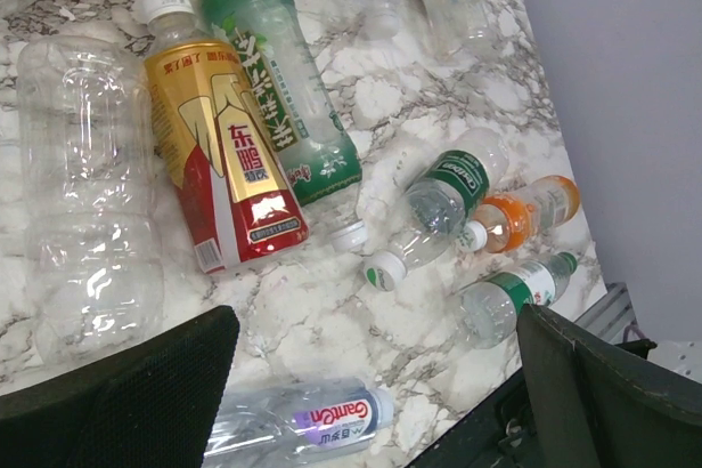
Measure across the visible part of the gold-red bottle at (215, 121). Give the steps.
True span ≈ 6.8 cm
Edges: (156, 144), (258, 106)
Span in the image = √((258 − 156)² + (144 − 106)²) = 109 px
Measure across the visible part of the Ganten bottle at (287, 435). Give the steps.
True span ≈ 5.5 cm
Edges: (272, 386), (298, 467)
Span in the image = √((298 − 272)² + (467 − 386)²) = 85 px
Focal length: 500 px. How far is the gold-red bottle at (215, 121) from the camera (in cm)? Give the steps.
Distance from the camera = focal length × true span ÷ span in the image = 500 × 6.8 ÷ 109 = 31.2 cm
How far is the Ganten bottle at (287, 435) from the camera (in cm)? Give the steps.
Distance from the camera = focal length × true span ÷ span in the image = 500 × 5.5 ÷ 85 = 32.4 cm
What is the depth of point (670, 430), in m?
0.069
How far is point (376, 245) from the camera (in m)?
0.460
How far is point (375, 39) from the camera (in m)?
0.505
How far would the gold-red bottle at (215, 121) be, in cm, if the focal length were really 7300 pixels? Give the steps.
Distance from the camera = focal length × true span ÷ span in the image = 7300 × 6.8 ÷ 109 = 455.4 cm
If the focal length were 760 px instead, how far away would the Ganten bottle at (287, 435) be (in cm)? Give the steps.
Distance from the camera = focal length × true span ÷ span in the image = 760 × 5.5 ÷ 85 = 49.2 cm
